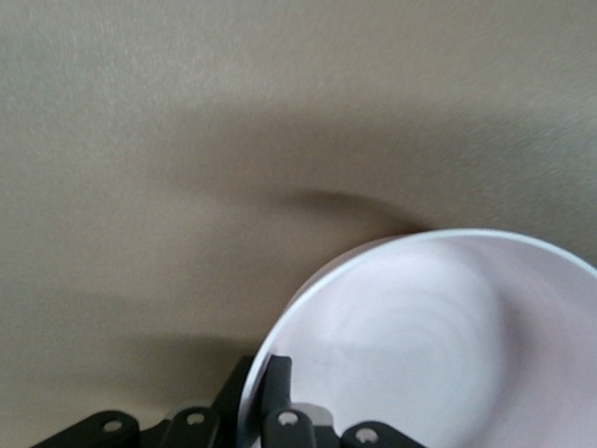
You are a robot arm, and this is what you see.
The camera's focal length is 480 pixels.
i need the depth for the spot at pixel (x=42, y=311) 162 mm
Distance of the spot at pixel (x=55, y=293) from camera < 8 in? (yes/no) yes
